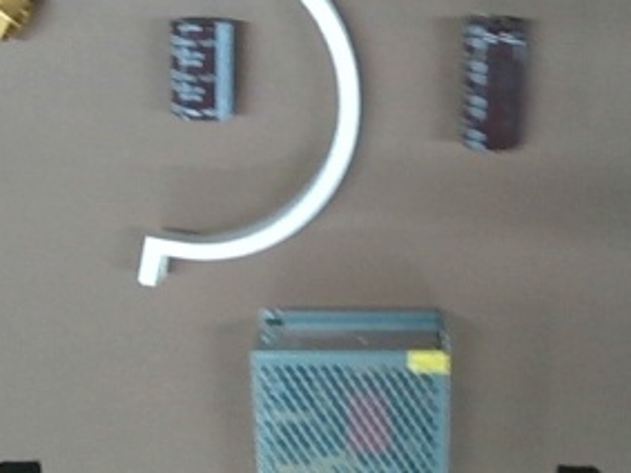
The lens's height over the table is 42.7 cm.
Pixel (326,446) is 3.8 cm above the table.
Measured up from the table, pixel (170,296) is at 0.0 cm.
